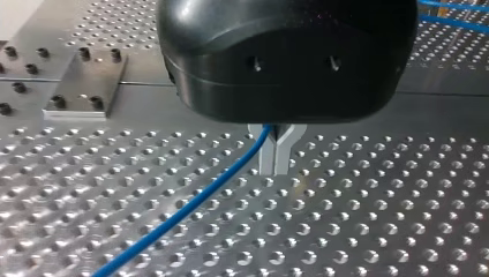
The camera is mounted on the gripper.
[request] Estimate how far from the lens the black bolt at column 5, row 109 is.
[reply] 284 mm
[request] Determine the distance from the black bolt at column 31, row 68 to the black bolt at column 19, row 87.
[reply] 30 mm
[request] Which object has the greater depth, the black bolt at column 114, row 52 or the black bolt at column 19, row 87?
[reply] the black bolt at column 114, row 52
